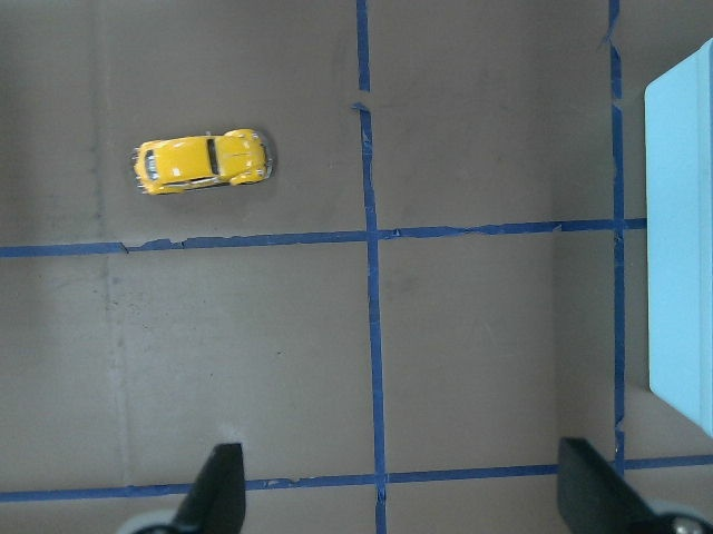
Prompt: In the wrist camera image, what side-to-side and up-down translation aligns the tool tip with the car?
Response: left: 15.6 centimeters, then up: 12.4 centimeters

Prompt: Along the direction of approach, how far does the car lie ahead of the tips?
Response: around 31.3 centimeters

